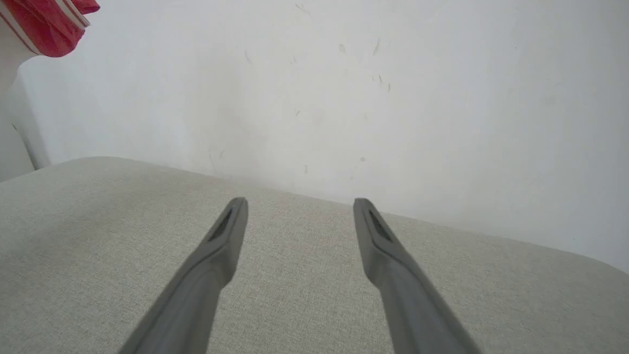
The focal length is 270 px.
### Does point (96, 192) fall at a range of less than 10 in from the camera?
No

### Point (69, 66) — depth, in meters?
0.743 m

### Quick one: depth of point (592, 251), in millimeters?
500 mm

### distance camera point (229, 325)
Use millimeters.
218 mm

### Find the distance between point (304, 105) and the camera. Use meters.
0.578 m

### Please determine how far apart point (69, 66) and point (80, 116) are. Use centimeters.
14.6 cm

